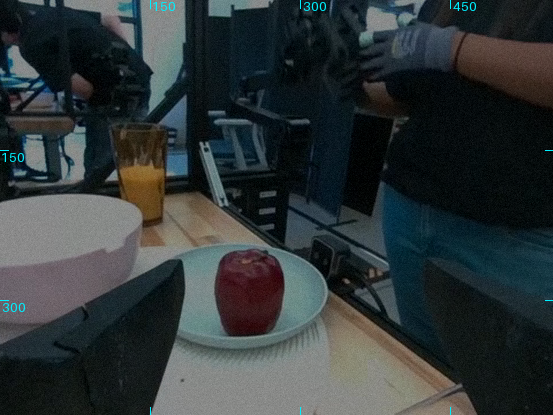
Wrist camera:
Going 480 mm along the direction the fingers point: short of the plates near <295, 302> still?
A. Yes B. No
B
